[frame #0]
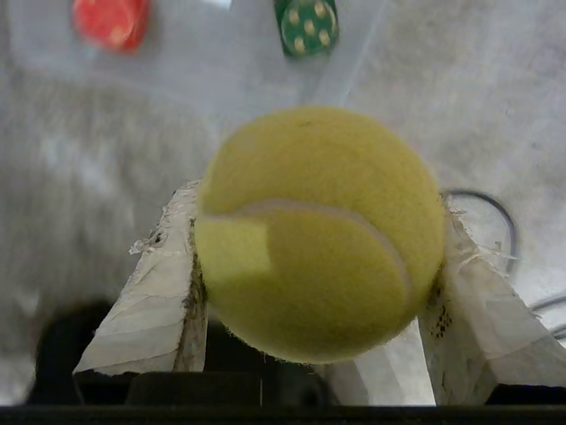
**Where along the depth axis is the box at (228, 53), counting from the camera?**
37.4 cm

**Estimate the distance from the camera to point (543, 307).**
63.0 cm

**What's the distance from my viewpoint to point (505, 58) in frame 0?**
40.0 cm

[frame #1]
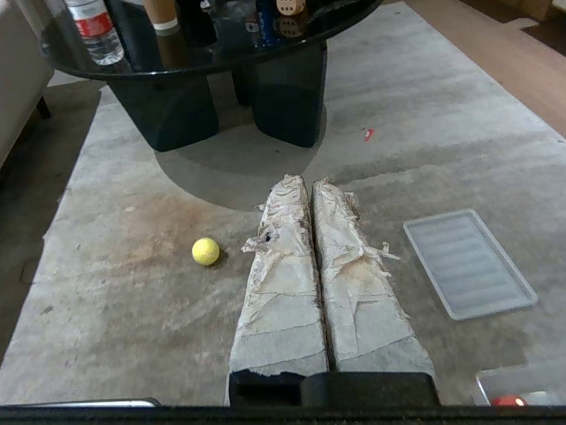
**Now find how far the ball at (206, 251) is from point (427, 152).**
71.0 cm

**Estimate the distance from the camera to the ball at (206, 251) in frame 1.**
90.7 cm

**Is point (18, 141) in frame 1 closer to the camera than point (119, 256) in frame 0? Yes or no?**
No

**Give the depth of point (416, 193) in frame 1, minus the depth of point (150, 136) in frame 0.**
61.5 cm

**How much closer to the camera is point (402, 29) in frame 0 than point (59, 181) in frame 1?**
88.4 cm

